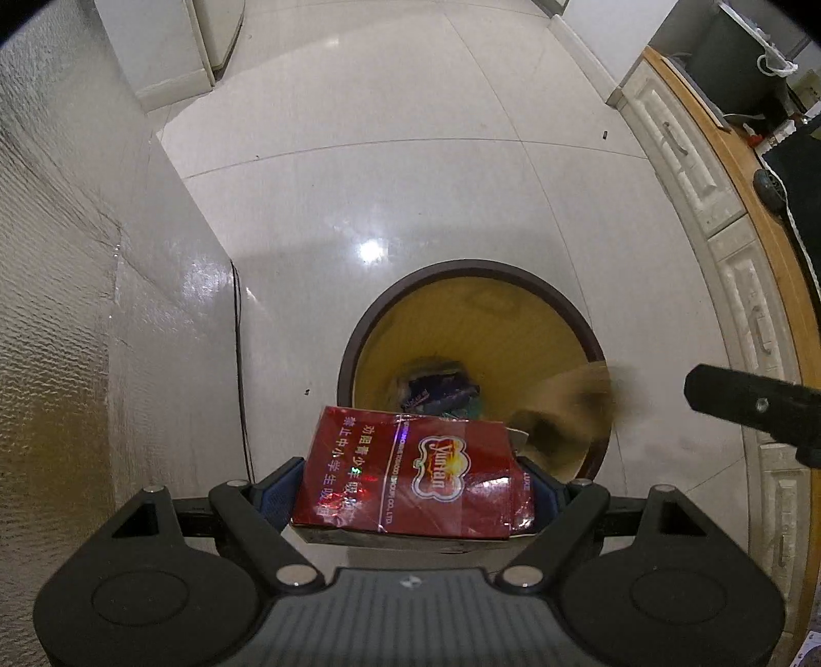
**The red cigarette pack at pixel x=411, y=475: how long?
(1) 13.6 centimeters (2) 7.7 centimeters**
(2) 7.7 centimeters

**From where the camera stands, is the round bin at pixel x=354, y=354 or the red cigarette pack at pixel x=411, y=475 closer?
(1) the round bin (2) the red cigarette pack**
(2) the red cigarette pack

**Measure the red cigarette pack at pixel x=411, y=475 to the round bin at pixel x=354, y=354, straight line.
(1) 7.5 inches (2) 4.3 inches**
(1) 7.5 inches

